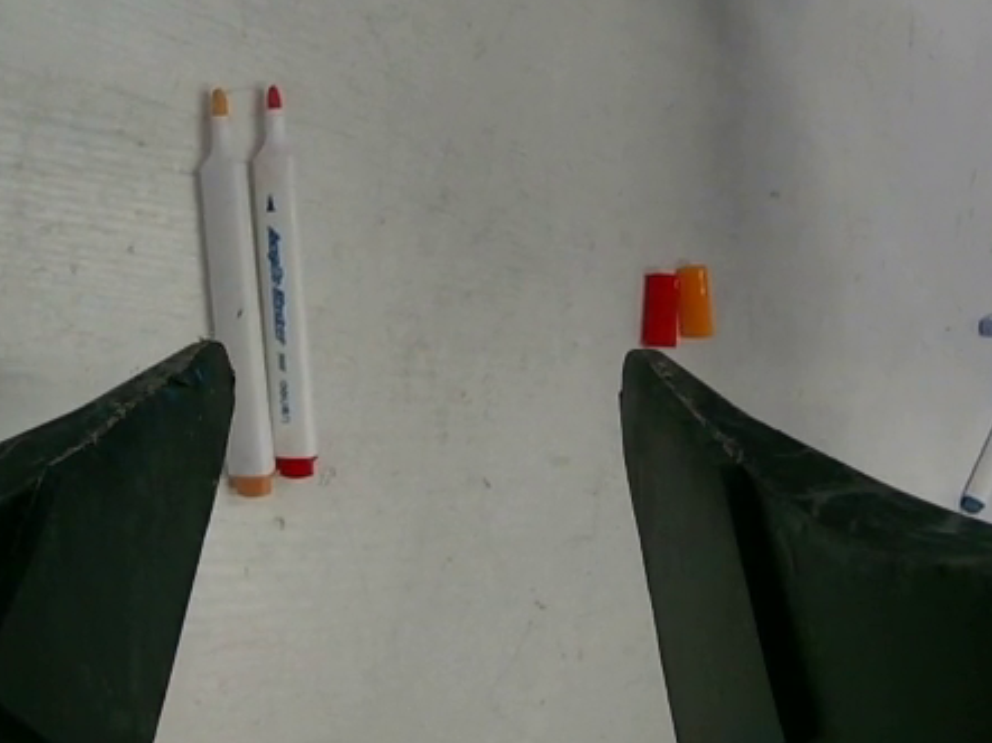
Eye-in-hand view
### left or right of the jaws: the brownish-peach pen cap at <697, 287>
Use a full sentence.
In this image, the brownish-peach pen cap at <697, 287> sits on the gripper's right.

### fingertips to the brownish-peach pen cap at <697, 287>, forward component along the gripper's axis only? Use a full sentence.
The forward distance from the fingertips along the tool axis to the brownish-peach pen cap at <697, 287> is 5.9 in.

